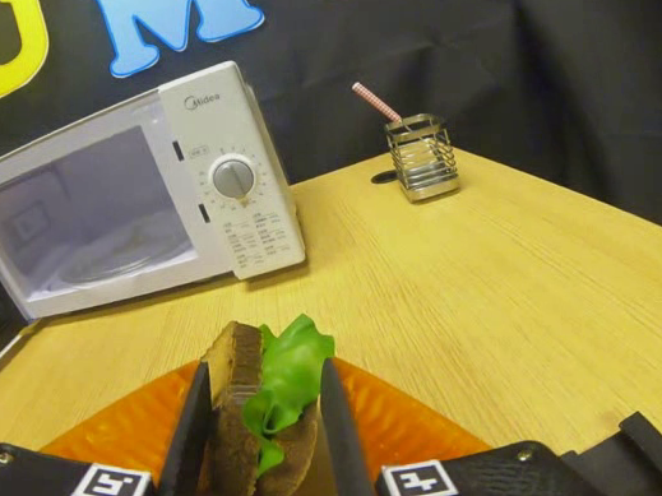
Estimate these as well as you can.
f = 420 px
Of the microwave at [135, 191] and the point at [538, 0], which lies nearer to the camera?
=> the microwave at [135, 191]
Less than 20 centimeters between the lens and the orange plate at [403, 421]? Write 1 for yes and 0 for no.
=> 1
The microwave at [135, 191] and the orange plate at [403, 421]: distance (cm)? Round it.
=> about 46 centimeters
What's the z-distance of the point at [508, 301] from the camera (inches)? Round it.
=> about 12 inches
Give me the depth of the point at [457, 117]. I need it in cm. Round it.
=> about 81 centimeters
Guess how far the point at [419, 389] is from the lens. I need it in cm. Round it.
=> about 24 centimeters
